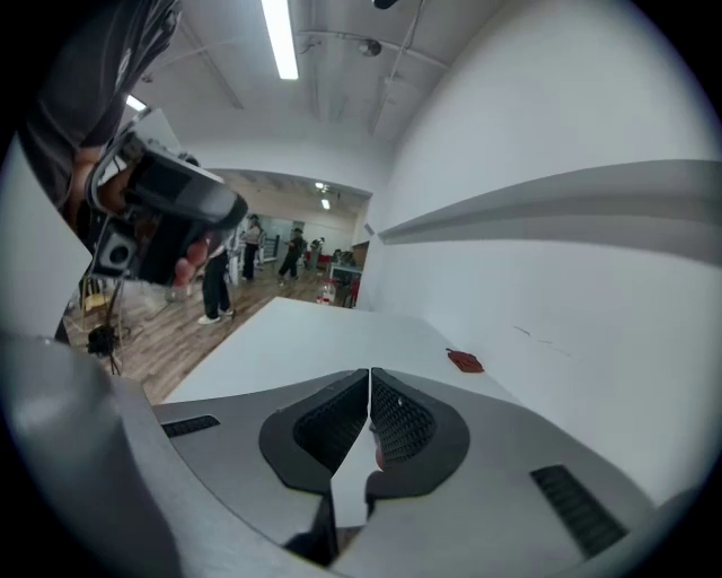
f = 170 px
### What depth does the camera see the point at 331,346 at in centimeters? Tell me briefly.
Looks like 58.4 cm.

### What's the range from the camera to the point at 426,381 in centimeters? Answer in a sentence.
It's about 48.7 cm away.

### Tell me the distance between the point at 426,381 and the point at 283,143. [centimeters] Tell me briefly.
Roughly 321.5 cm.

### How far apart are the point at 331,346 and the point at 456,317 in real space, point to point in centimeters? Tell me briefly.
Roughly 64.4 cm.

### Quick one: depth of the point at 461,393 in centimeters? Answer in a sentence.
The point at 461,393 sits about 43.8 cm away.

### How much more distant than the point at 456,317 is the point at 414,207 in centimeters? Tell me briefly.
Roughly 39.0 cm farther from the camera.

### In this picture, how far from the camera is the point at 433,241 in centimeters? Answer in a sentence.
I'd say 114.6 cm.

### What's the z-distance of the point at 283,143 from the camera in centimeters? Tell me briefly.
Somewhere near 198.7 cm.

